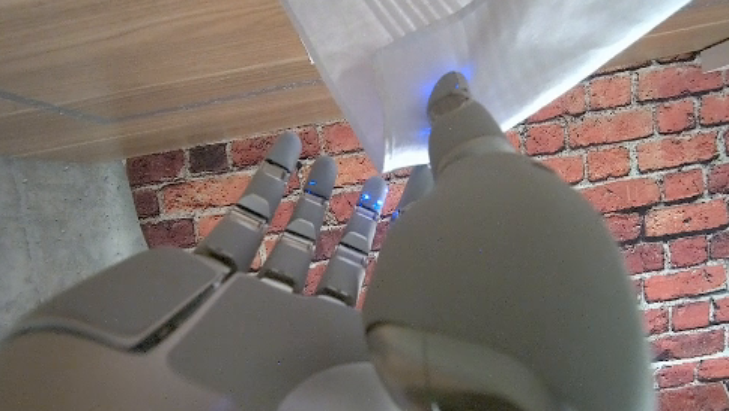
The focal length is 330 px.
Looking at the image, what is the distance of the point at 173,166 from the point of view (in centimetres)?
71.9

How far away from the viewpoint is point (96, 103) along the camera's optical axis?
1.307ft

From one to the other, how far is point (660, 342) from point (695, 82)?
53.7 centimetres

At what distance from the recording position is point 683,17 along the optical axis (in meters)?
0.486

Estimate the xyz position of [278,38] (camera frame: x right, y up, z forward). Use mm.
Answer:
(-84, 150, 329)

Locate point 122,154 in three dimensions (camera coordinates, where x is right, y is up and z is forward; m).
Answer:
(-0.485, 0.094, 0.664)

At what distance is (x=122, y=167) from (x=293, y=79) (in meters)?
0.544

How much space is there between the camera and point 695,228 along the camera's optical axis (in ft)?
2.473

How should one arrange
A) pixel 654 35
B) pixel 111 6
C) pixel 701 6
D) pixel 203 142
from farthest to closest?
pixel 203 142 > pixel 654 35 > pixel 701 6 > pixel 111 6

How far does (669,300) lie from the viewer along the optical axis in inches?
29.99

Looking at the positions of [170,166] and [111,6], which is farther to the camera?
[170,166]

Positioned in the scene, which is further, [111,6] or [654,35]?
[654,35]

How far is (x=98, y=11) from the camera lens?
241mm

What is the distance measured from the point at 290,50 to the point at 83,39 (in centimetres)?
17.6

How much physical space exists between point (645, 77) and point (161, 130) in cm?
96.9

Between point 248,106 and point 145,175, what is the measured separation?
1.210 feet

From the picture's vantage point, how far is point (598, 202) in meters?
0.744

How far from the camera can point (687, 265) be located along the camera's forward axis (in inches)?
29.85

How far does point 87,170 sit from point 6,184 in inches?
6.84

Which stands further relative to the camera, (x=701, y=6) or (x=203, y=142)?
(x=203, y=142)

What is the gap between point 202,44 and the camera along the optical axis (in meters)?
0.313

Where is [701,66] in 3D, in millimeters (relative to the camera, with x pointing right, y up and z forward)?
(716, 271, 734)

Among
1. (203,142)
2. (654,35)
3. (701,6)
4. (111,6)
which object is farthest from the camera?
(203,142)
